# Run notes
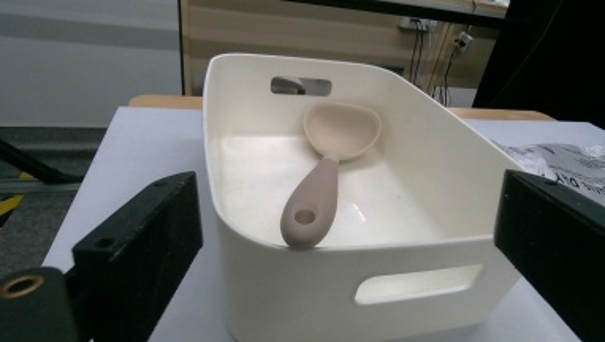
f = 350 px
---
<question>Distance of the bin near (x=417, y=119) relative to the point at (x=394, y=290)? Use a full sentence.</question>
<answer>Taking depth into account, the point at (x=394, y=290) and the bin near (x=417, y=119) are 17.0 centimeters apart.</answer>
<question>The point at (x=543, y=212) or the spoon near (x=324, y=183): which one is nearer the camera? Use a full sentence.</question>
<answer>Between the spoon near (x=324, y=183) and the point at (x=543, y=212), the nearer to the camera turns out to be the point at (x=543, y=212).</answer>
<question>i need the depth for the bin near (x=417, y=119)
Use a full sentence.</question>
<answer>The bin near (x=417, y=119) has a depth from the camera of 33.5 centimeters.</answer>
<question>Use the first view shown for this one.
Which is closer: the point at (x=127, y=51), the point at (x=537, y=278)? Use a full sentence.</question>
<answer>The nearer to the camera, of the point at (x=127, y=51) and the point at (x=537, y=278), is the point at (x=537, y=278).</answer>
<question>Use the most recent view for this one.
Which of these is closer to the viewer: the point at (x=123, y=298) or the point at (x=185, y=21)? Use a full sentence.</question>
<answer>Depth-wise, of the point at (x=123, y=298) and the point at (x=185, y=21), the nearer is the point at (x=123, y=298).</answer>
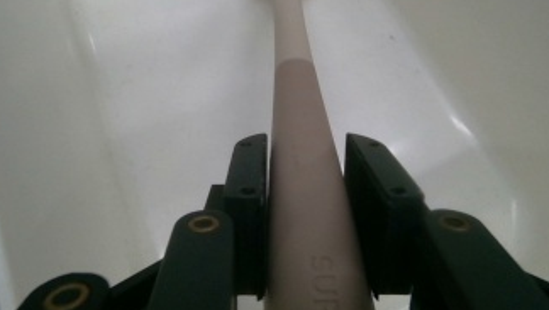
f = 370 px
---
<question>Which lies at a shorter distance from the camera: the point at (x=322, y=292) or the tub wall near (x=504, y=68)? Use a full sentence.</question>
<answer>Checking the point at (x=322, y=292) against the tub wall near (x=504, y=68), the one with less depth is the point at (x=322, y=292).</answer>
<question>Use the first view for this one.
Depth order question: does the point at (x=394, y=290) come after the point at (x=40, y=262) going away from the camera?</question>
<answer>No</answer>
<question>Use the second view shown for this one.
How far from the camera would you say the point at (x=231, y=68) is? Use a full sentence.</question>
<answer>Along the camera's viewing axis, the point at (x=231, y=68) is 20.0 centimeters out.</answer>
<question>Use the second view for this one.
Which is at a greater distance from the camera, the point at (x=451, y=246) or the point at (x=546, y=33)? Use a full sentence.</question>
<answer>Given the point at (x=451, y=246) and the point at (x=546, y=33), the farther one from the lens is the point at (x=546, y=33).</answer>
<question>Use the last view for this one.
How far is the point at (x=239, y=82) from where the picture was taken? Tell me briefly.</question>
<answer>The point at (x=239, y=82) is at a depth of 19.7 centimeters.</answer>
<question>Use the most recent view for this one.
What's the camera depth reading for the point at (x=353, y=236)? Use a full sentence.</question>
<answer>Judging by eye, the point at (x=353, y=236) is 7.7 centimeters from the camera.</answer>
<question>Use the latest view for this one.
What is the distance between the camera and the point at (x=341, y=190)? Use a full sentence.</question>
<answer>The camera is separated from the point at (x=341, y=190) by 8.6 centimeters.</answer>
